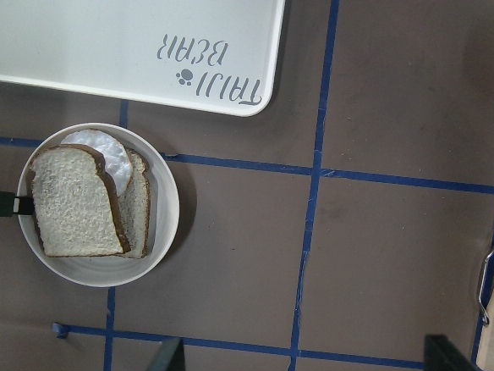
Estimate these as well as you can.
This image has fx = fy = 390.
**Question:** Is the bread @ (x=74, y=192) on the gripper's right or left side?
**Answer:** Left

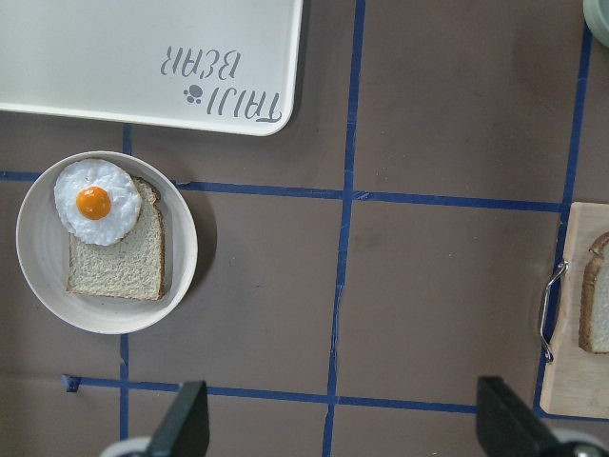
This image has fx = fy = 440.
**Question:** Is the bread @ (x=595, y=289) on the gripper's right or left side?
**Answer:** Right

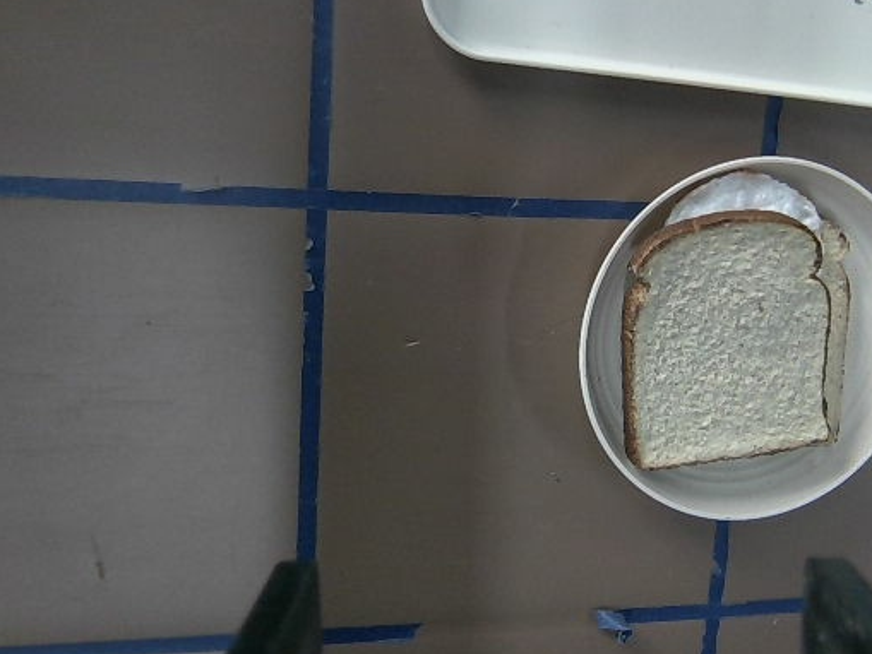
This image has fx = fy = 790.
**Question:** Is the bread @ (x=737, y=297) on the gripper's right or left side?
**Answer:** Right

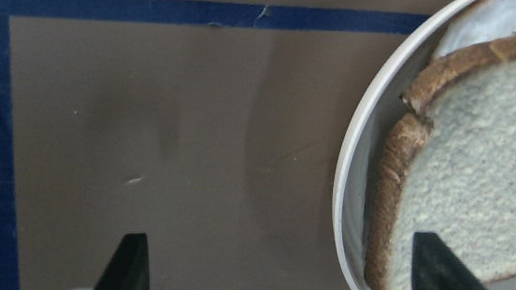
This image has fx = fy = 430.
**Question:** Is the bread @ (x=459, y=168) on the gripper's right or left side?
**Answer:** Right

